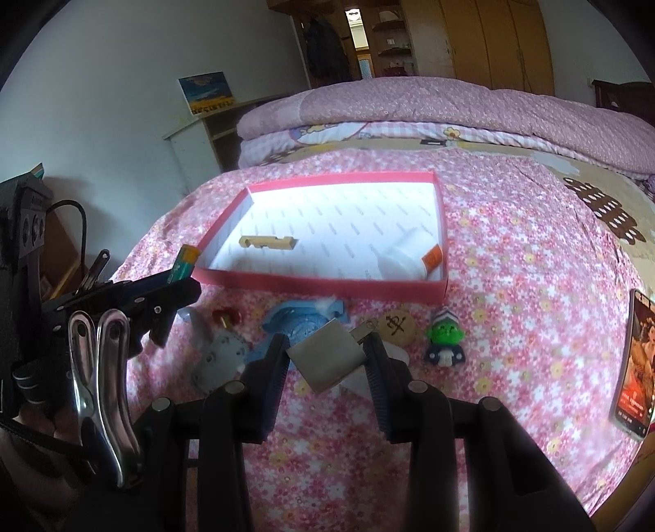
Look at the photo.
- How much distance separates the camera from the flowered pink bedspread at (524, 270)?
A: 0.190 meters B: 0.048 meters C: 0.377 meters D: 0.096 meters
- A
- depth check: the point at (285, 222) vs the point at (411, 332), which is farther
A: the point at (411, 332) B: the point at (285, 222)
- B
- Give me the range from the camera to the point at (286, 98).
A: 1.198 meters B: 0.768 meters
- B
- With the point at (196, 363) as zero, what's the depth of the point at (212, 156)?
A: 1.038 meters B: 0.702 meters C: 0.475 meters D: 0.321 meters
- A
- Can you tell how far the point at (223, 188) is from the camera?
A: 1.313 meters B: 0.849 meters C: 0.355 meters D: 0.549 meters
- D
